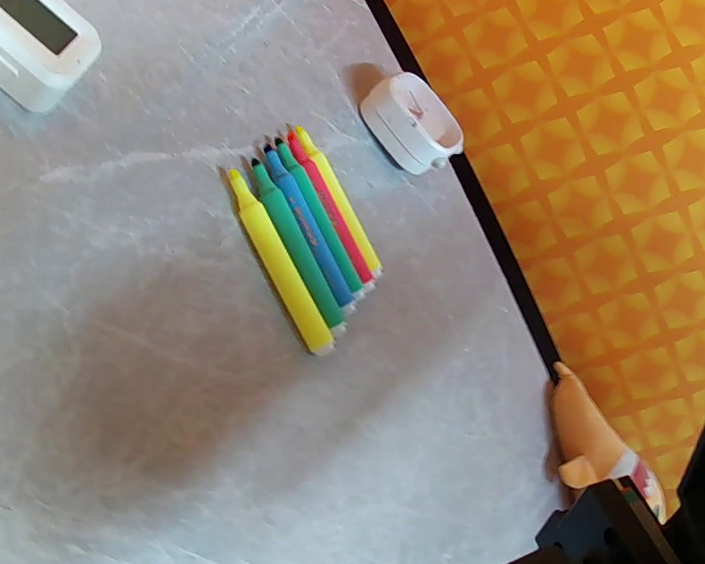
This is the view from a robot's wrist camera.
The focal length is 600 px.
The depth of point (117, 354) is 25.6 centimeters.
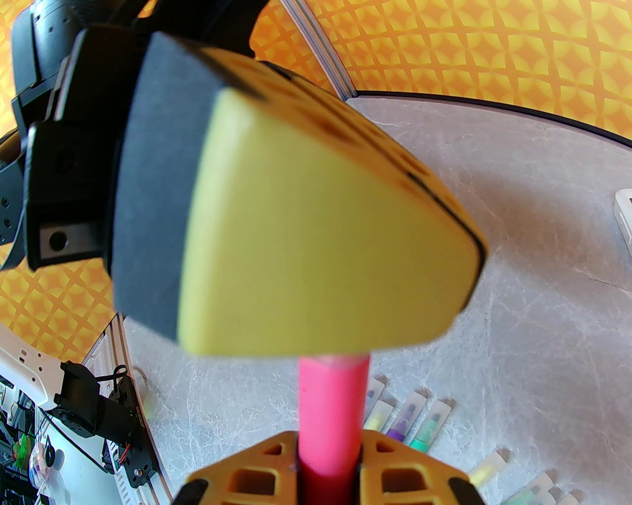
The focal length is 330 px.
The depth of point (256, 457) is 7.1 centimeters.
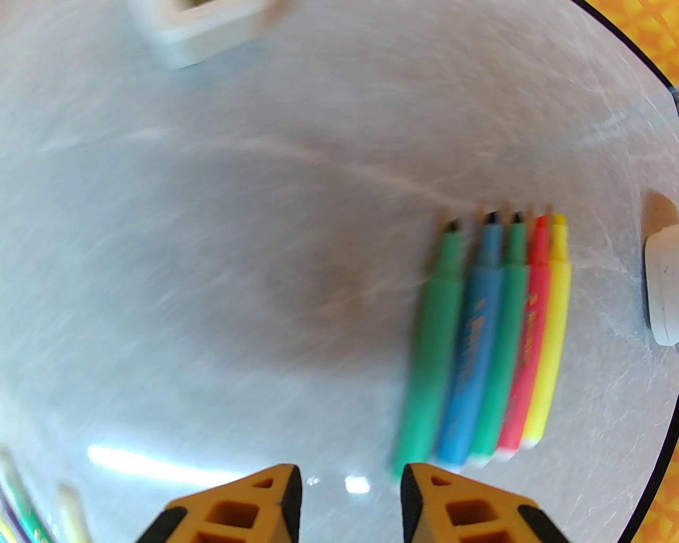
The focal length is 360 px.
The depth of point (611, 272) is 17.7 centimeters.
